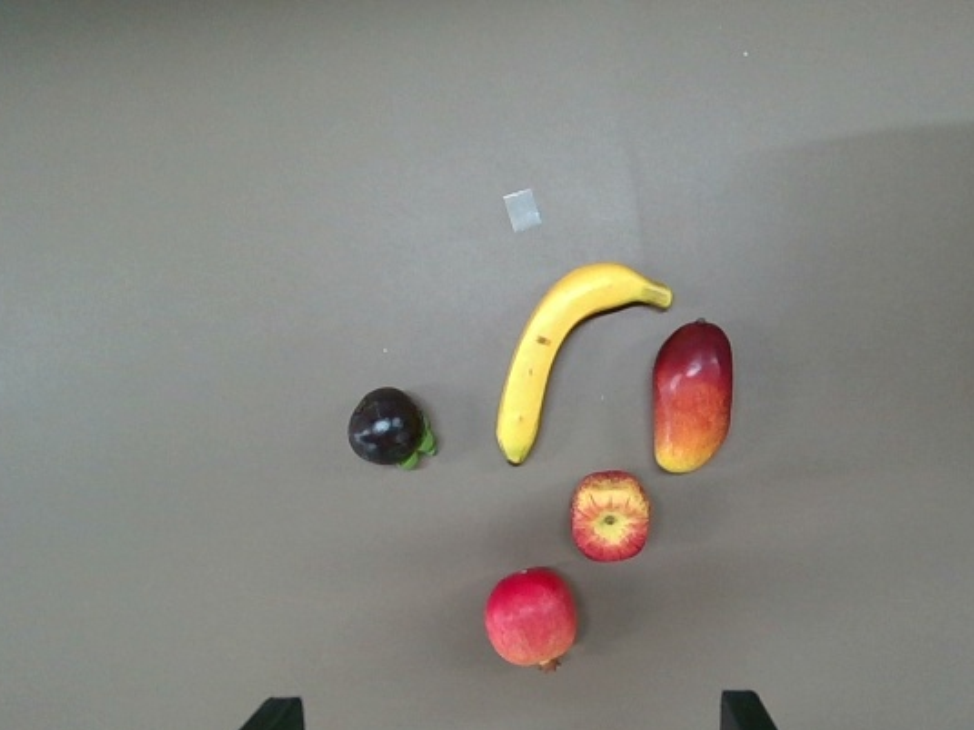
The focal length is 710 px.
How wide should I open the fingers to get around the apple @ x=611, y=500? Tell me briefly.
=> Best guess: 6.1 centimetres.
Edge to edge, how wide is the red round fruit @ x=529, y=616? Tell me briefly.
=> The red round fruit @ x=529, y=616: about 7.2 centimetres.
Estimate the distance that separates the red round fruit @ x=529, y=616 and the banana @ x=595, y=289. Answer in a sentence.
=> I'd say 26.4 centimetres.
